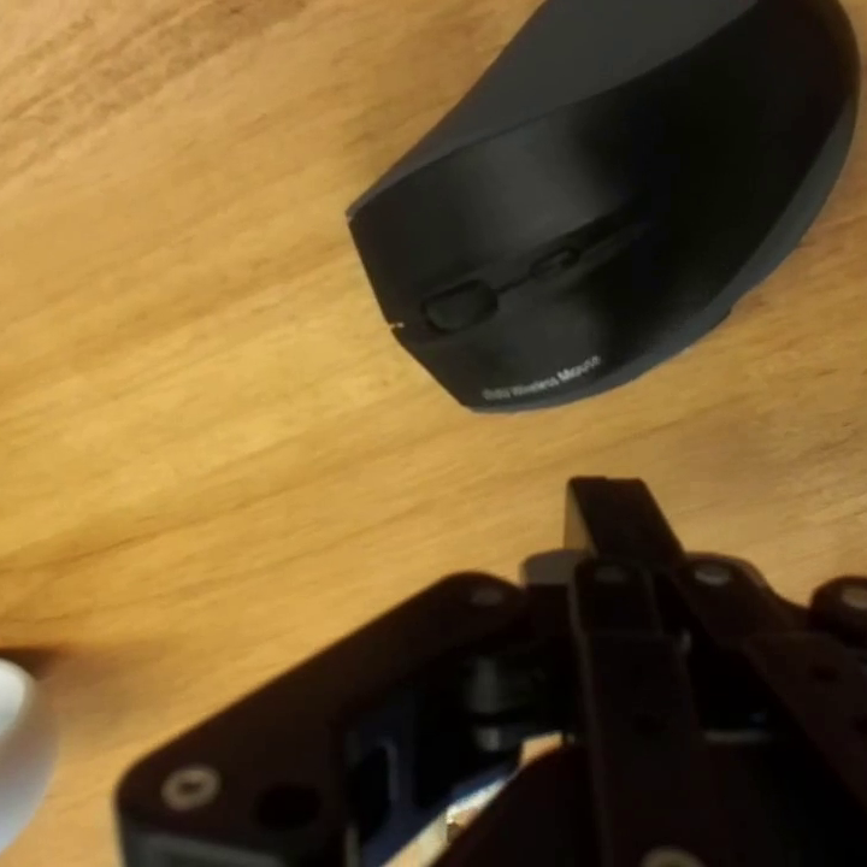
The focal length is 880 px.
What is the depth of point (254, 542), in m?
0.23
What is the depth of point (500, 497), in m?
0.22
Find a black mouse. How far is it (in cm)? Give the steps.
Position in the image: (608, 194)
Endpoints: (497, 59), (744, 292)
Size in the image = √((744 - 497)² + (292 - 59)²) = 340 px
Actual size ≈ 6.2 cm
Depth = focal length × actual size / size in the image = 880 × 6.2 / 340 = 16.0 cm
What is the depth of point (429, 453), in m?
0.22
